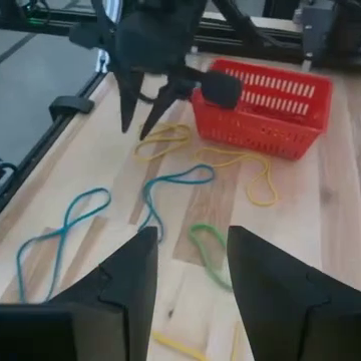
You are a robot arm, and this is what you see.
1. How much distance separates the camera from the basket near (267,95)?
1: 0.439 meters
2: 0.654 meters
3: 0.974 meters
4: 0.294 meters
1
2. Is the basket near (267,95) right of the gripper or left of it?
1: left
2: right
2
